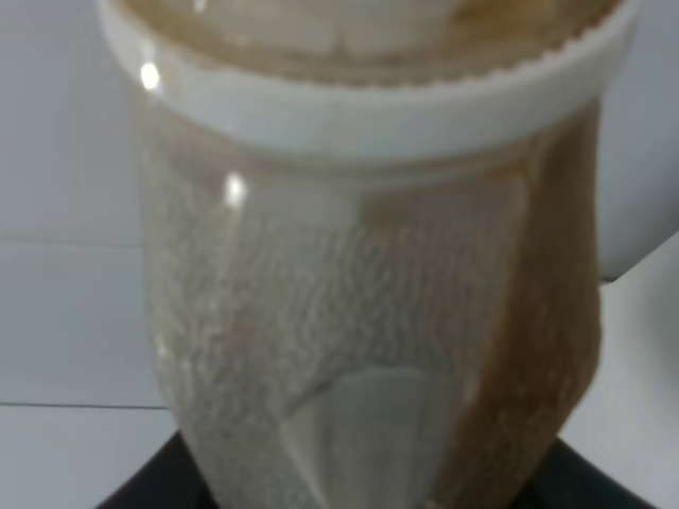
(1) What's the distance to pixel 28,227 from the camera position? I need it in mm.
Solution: Roughly 374 millimeters.
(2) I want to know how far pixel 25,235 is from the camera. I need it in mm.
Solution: About 380 millimeters.
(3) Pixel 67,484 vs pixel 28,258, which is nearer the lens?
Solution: Pixel 28,258, I think.
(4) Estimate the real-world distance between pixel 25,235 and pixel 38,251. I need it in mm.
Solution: I get 15 millimeters.
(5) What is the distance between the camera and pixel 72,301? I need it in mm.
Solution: Close to 431 millimeters.
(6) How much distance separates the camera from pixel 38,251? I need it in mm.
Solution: Estimated at 391 millimeters.
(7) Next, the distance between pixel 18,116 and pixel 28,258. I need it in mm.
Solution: Around 113 millimeters.
